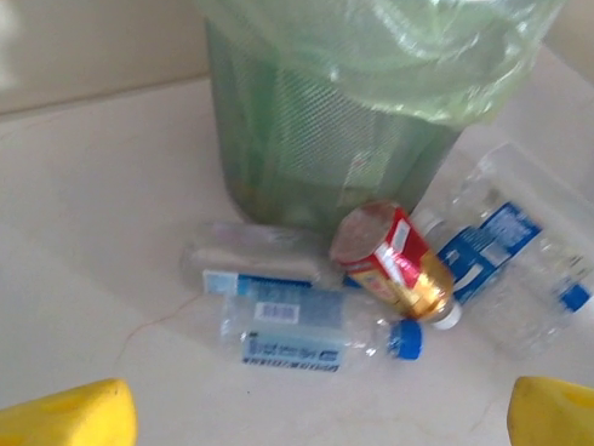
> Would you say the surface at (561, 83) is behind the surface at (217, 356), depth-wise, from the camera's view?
yep
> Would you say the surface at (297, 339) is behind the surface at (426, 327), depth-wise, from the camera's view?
nope
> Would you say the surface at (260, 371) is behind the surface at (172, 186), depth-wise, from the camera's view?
nope
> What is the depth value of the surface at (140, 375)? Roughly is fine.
Somewhere near 15 inches.
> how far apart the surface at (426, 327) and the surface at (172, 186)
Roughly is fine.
I get 11 inches.
